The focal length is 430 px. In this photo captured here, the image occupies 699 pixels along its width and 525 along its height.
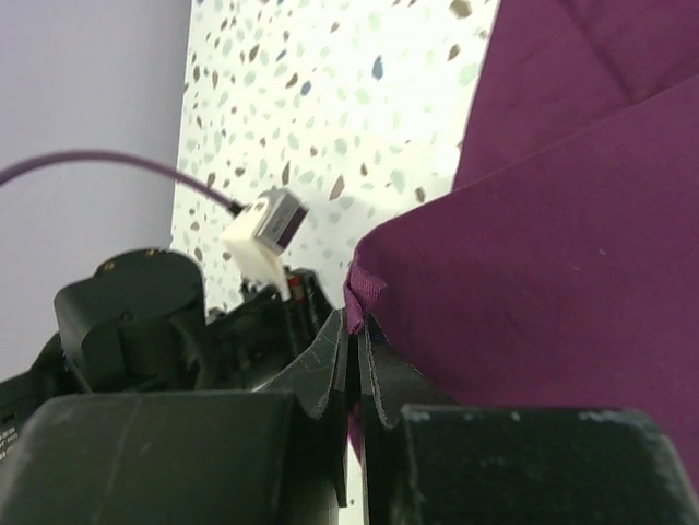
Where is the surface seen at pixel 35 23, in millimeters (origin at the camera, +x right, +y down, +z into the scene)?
(-353, -269, 465)

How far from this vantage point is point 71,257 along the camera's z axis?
0.56 meters

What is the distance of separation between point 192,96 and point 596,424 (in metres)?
0.62

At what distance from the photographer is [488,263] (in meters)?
0.20

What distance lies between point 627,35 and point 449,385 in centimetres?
25.7

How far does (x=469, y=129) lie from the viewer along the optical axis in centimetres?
33.6

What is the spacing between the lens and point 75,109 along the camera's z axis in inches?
20.38

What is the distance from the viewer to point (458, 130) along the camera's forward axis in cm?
35.2

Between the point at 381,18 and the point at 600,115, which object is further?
the point at 381,18

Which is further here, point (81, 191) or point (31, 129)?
point (81, 191)

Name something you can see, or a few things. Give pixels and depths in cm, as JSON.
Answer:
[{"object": "cloth", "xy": [366, 287], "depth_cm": 13.9}]

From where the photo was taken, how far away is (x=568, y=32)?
0.29 m

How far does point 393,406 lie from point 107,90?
24.30 inches

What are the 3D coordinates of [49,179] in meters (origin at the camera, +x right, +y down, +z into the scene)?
(-0.378, -0.109, 0.519)

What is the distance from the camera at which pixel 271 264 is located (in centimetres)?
28.3

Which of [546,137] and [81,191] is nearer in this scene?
[546,137]

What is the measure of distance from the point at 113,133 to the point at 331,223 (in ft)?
1.12

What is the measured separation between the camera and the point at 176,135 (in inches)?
24.46
